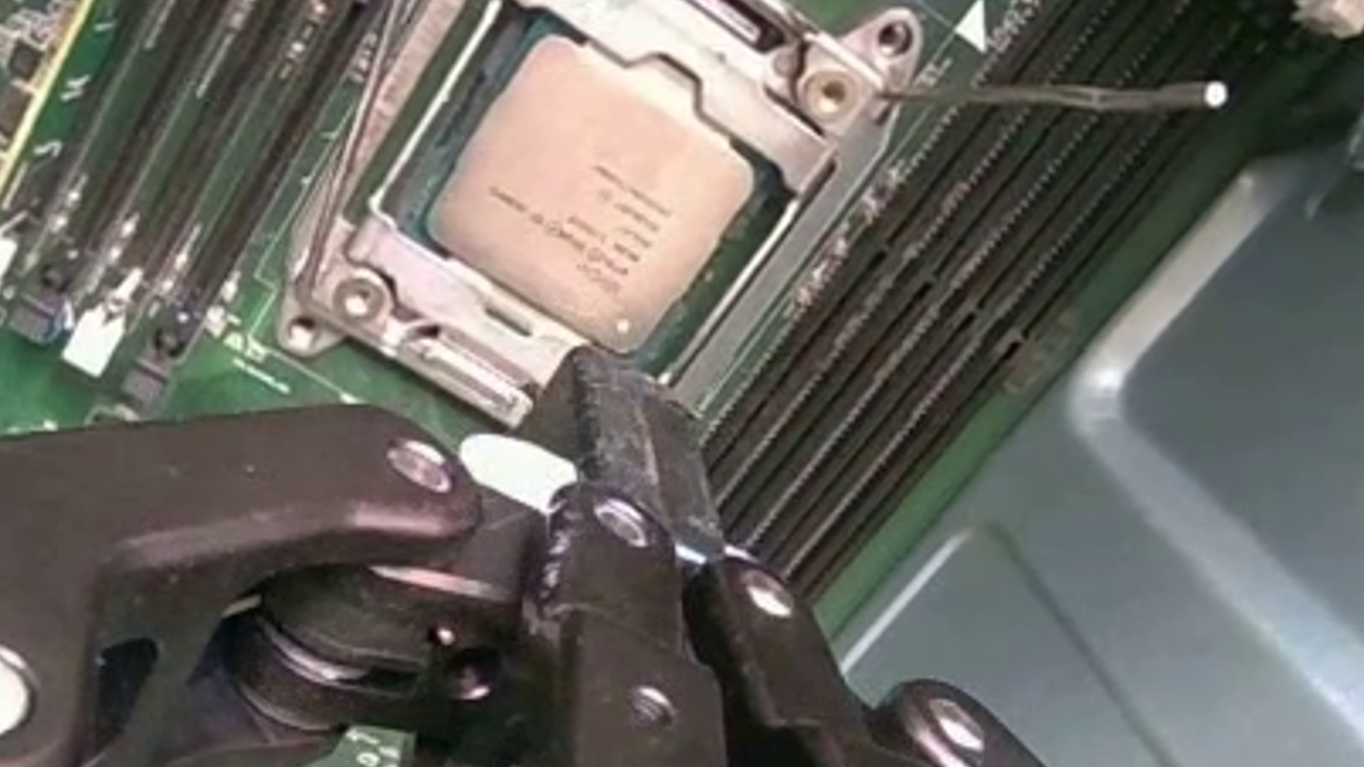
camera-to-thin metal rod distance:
17 cm
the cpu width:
4 cm
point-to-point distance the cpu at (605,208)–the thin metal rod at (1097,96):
8 cm
